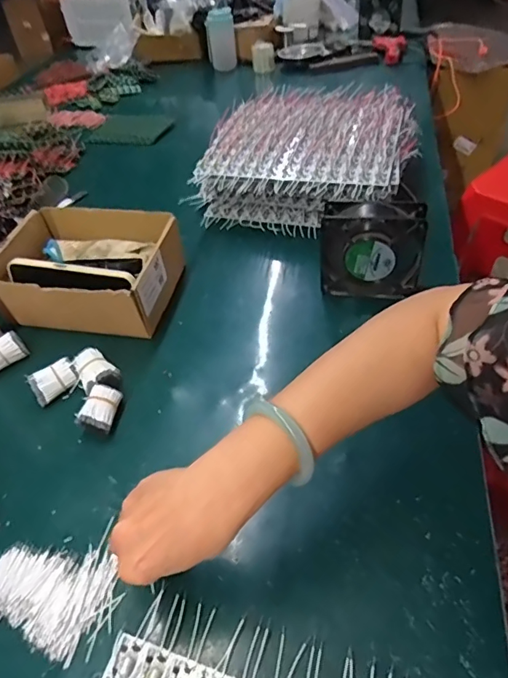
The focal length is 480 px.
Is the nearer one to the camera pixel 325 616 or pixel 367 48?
pixel 325 616

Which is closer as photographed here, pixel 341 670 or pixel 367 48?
pixel 341 670

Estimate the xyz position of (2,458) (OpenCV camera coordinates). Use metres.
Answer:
(-0.272, 0.129, 0.517)

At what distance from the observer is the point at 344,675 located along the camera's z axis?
34.5 centimetres

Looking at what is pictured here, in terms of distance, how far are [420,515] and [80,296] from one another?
17.35 inches

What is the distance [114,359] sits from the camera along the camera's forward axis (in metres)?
0.592

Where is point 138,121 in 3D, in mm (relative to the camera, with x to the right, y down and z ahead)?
(-283, -531, 1167)

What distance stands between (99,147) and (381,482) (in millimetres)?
987

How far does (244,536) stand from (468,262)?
185.0cm

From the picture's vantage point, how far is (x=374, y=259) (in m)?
0.584

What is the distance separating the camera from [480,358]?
0.946ft

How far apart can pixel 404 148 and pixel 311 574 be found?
0.665 m

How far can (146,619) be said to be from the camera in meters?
0.383

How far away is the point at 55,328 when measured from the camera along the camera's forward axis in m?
0.642

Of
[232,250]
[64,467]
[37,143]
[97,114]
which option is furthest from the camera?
[97,114]

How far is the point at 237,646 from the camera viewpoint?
1.200 feet

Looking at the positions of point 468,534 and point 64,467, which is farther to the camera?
point 64,467

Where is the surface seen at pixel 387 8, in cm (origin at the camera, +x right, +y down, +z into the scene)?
(44.7, -110.9, 160.7)

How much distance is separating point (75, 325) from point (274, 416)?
0.392m

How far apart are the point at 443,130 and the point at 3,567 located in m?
2.114

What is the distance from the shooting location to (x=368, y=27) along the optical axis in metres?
1.625

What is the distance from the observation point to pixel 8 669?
1.220 feet

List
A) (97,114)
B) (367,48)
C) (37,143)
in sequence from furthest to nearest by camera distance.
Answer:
(367,48) → (97,114) → (37,143)
